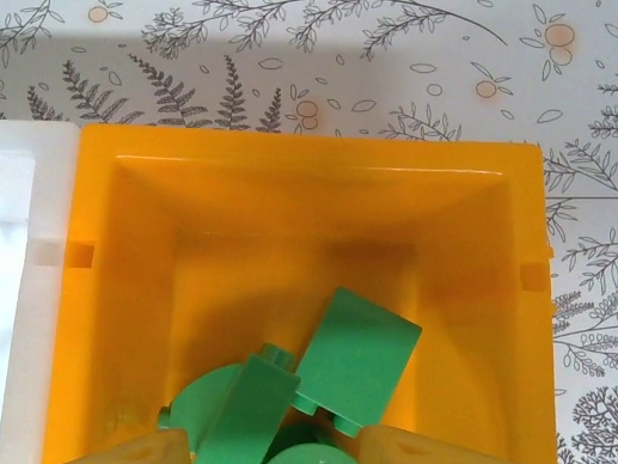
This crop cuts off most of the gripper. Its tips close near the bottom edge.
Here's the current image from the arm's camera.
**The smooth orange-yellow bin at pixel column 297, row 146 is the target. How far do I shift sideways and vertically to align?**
Right 0.006 meters; up 0.050 meters

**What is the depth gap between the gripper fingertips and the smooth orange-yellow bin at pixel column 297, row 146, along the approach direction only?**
About 0.051 meters

